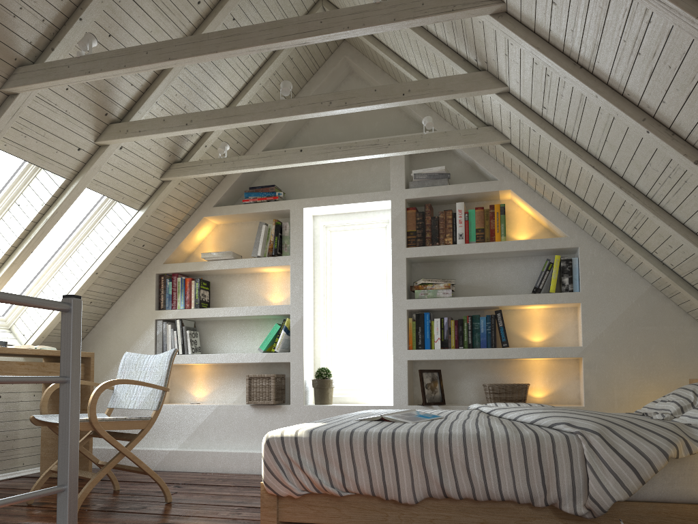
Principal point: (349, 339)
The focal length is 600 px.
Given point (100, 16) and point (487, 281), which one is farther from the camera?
point (487, 281)

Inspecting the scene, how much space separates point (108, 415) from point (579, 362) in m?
2.80

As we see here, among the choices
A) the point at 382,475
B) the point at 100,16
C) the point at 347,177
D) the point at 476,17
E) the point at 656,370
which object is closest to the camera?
the point at 382,475

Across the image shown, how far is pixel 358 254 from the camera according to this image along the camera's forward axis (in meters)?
4.30

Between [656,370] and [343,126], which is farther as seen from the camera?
[343,126]

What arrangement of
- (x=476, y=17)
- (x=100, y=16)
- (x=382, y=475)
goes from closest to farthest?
1. (x=382, y=475)
2. (x=476, y=17)
3. (x=100, y=16)

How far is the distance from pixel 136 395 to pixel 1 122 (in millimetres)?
1448

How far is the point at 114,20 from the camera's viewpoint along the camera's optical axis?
274cm

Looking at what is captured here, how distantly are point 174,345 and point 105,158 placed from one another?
4.72 ft

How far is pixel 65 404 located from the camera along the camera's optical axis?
1.40 meters

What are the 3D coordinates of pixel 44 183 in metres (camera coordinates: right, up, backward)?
(-1.65, 0.85, -3.24)

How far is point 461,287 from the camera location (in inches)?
155

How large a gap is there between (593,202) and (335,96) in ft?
4.54

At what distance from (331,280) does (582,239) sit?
168 cm

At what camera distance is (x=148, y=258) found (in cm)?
429

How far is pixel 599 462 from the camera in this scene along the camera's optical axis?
1.68m

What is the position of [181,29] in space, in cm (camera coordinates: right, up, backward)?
(-85, 157, -303)

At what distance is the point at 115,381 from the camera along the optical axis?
286cm

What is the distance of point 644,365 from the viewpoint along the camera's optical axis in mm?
3416

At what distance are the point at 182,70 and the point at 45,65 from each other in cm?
81

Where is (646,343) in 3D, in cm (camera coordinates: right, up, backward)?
(170, -2, -342)

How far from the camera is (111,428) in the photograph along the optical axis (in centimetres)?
286

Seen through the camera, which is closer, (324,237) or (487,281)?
(487,281)
